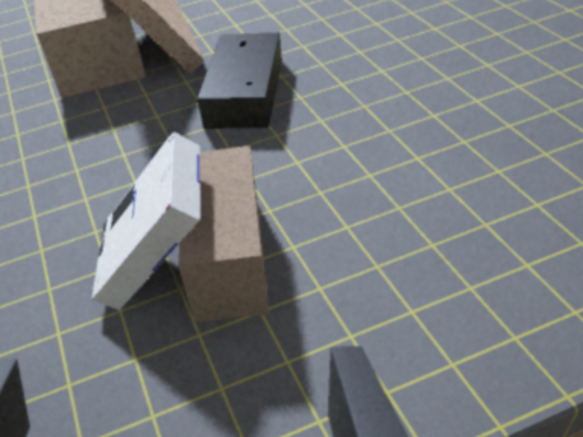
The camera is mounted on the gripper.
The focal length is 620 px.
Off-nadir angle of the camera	46°
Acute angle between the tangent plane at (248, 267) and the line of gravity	0°
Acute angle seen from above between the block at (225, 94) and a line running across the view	85°
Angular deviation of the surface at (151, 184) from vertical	43°
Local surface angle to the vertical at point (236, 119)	0°
